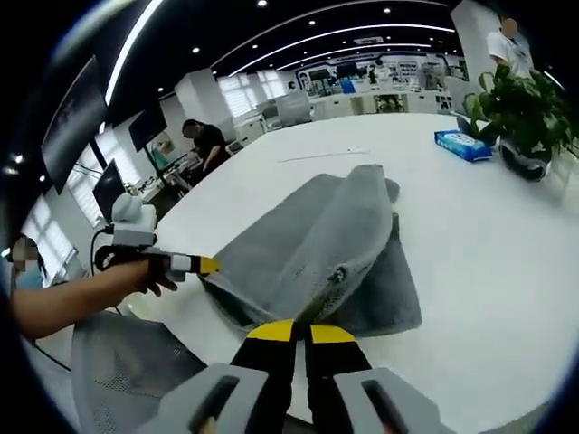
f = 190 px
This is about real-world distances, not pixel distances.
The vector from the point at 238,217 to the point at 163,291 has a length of 23.8 cm.
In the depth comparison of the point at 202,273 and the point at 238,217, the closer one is the point at 202,273.
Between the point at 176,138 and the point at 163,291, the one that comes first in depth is the point at 163,291.
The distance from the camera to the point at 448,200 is 25.1 cm.
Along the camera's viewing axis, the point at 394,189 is 31.1 cm out.
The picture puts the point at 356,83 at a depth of 223.1 cm.
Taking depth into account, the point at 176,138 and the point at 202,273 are 476.3 cm apart.
